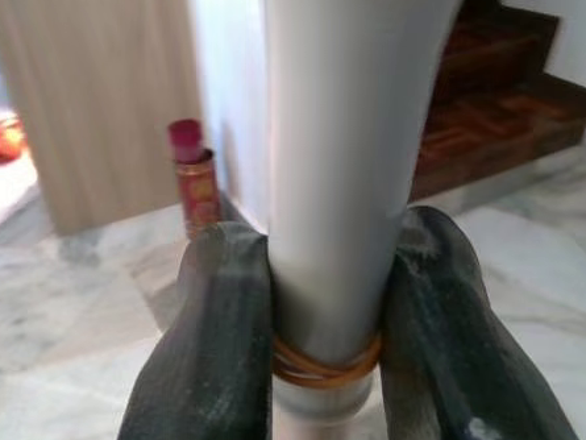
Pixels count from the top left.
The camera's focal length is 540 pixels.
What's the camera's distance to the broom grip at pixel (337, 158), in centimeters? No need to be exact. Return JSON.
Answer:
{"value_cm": 7}
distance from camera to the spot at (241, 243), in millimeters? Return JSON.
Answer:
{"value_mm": 83}
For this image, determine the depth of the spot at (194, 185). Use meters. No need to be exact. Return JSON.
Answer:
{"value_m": 1.25}
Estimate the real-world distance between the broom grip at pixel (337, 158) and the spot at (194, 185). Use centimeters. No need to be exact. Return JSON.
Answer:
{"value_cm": 121}
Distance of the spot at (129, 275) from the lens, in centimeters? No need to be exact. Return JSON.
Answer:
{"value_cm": 125}
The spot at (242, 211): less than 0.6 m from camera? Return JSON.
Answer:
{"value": false}
